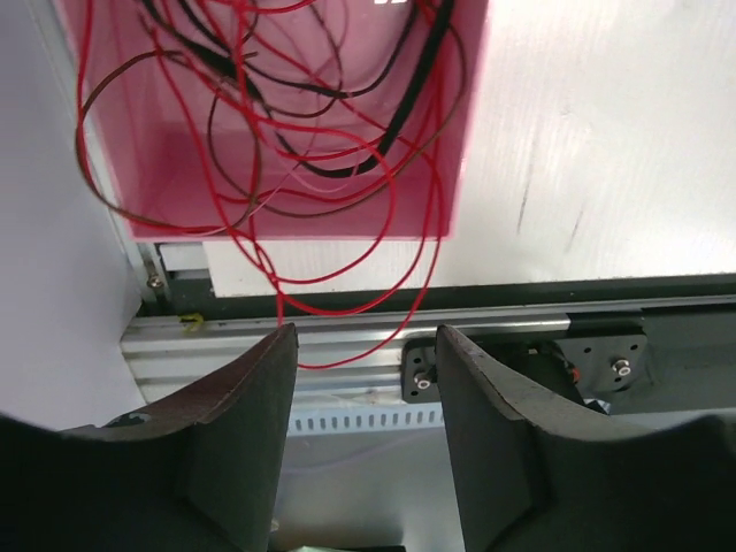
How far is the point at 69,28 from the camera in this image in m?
0.154

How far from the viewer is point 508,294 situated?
1.121ft

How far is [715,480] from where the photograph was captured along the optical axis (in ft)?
0.112

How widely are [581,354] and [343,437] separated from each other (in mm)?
227

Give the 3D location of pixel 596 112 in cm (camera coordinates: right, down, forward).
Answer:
(13.0, -9.8, 25.7)

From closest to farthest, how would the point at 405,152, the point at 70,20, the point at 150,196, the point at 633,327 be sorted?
the point at 70,20
the point at 150,196
the point at 405,152
the point at 633,327

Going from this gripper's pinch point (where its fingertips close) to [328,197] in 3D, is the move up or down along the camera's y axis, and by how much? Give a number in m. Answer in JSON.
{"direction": "up", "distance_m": 0.061}

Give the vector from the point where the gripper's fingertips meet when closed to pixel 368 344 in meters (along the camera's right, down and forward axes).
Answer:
(0.000, 0.031, 0.206)

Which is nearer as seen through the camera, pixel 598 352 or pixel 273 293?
pixel 273 293

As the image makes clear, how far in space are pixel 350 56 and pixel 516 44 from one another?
0.087 metres

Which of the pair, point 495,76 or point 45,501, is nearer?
point 45,501

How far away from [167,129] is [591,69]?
0.753 feet

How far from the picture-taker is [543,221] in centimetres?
30.0

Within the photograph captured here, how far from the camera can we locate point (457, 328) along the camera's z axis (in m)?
0.350

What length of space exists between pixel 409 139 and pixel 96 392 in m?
0.262

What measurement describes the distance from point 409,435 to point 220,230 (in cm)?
30.5

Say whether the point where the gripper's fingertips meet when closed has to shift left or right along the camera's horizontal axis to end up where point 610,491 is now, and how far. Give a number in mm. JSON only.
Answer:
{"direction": "right", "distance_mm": 28}

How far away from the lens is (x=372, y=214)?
0.730 feet

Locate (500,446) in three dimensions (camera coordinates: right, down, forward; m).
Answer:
(0.022, 0.028, 0.077)

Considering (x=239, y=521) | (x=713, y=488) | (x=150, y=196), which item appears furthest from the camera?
(x=150, y=196)

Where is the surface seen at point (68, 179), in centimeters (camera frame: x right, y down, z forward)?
(-19.0, -6.5, 28.0)

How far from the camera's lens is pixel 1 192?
0.228 meters

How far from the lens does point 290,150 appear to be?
0.244 metres

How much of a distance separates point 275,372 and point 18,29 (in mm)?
268

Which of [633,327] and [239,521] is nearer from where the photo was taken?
[239,521]

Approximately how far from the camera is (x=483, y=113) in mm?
253

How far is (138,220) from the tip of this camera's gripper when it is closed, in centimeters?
12.1
